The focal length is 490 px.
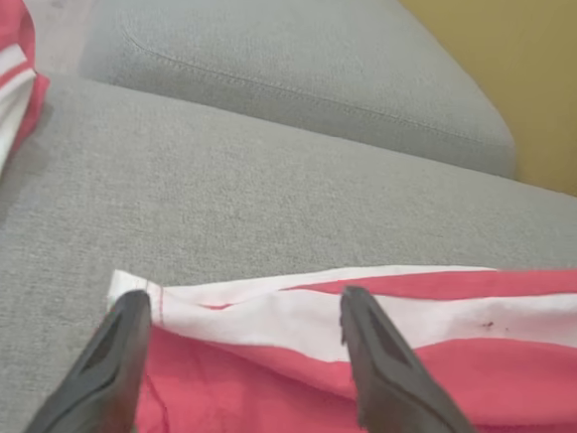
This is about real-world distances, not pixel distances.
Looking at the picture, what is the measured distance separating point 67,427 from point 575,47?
794mm

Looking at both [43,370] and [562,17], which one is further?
[562,17]

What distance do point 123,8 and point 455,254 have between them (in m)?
0.464

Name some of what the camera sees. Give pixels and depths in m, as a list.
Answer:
- garment (502, 398): 0.187 m

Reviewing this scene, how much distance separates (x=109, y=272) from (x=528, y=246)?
0.285m

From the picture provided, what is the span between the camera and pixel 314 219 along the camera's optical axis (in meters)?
0.283

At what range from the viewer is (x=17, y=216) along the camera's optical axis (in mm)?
206

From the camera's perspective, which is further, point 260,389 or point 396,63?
point 396,63

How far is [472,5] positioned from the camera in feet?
3.010

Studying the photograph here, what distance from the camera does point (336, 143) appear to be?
1.310 feet

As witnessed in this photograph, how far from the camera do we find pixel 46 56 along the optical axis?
1.084m

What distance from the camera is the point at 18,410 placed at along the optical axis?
0.476ft

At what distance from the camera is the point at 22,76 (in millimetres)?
225

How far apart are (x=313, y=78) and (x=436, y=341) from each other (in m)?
0.407

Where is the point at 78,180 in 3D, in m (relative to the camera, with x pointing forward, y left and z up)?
(0.240, 0.107, 0.019)

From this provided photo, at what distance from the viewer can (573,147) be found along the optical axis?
0.670 metres

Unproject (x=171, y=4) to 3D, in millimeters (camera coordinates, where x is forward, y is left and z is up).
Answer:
(564, 135, 242)

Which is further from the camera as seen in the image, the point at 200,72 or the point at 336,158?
the point at 200,72
